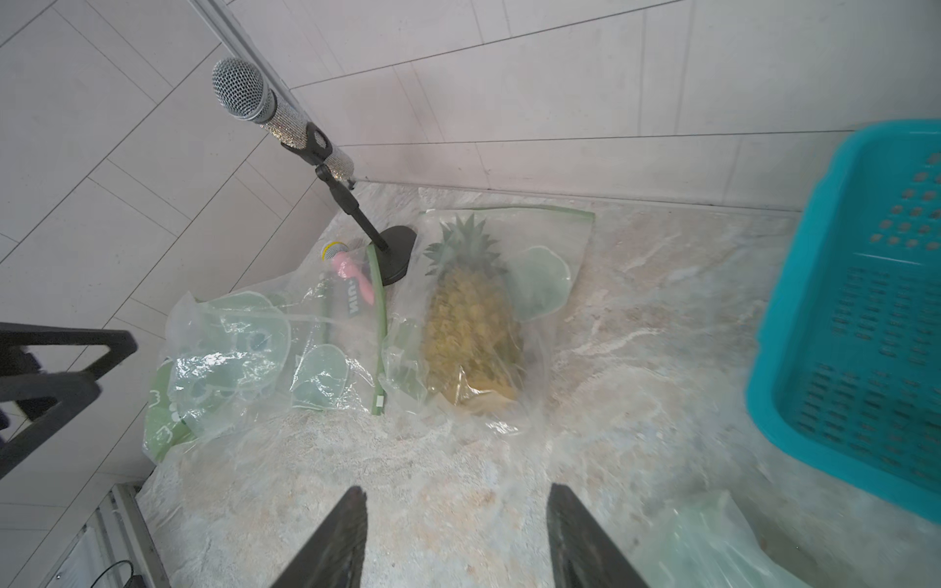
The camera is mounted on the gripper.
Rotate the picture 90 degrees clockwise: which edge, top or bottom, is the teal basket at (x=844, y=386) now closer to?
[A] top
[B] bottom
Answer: B
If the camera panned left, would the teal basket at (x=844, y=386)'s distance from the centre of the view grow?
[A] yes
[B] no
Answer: A
